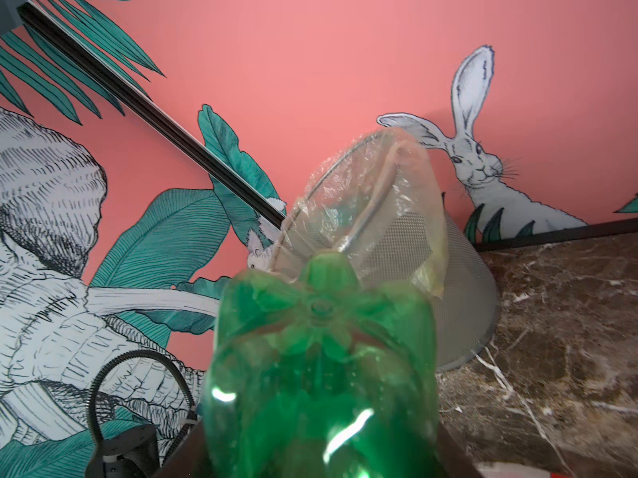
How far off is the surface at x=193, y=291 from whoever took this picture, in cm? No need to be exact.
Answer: Roughly 68 centimeters.
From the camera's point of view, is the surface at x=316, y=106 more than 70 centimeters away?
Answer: Nope.
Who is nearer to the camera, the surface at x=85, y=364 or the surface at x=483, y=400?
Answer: The surface at x=483, y=400 is closer to the camera.
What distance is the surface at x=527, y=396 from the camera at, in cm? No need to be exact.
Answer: Close to 32 centimeters.
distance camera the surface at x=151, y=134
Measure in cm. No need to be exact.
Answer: That's 69 centimeters.
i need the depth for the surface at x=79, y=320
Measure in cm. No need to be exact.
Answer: Maybe 55 centimeters.
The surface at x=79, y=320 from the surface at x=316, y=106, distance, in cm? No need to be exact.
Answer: My estimate is 63 centimeters.
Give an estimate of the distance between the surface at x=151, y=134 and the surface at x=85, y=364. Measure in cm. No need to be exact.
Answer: Around 52 centimeters, point to point.
